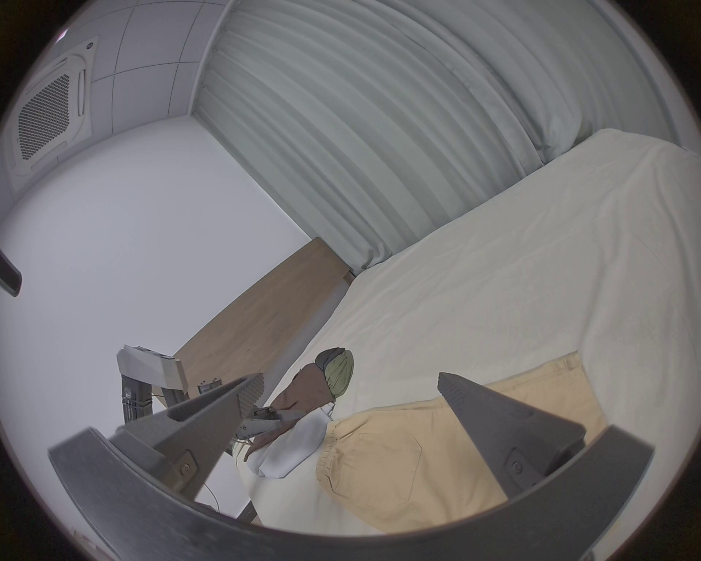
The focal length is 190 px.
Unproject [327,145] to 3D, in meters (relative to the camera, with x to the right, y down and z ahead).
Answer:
(-0.148, -0.877, 1.068)

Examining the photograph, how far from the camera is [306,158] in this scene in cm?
116.5

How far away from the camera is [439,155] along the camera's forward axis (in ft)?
2.750

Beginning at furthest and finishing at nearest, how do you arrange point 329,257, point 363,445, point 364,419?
1. point 329,257
2. point 364,419
3. point 363,445

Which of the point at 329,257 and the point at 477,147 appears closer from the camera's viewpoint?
the point at 477,147

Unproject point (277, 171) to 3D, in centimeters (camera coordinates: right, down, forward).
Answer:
(-56.4, -85.6, 129.7)

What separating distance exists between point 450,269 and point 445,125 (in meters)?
0.779

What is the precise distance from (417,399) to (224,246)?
1319 mm

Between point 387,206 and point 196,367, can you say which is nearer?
point 196,367

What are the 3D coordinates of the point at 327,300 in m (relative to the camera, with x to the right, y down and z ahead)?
(-0.163, 0.137, 1.347)

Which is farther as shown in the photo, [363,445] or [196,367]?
[196,367]

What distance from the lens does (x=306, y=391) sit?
0.555 metres

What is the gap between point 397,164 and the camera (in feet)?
3.206

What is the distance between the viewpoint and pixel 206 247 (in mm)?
1023

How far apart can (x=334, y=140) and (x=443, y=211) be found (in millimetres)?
793

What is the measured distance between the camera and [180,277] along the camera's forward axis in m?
0.864

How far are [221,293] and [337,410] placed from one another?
3.060 feet

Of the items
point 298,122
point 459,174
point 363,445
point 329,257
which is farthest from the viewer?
point 329,257

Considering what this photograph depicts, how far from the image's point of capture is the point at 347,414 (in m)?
0.429

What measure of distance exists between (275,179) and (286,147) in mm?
270

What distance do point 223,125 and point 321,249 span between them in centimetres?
148.8

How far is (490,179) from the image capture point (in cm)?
80.2

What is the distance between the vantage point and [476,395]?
6.0cm
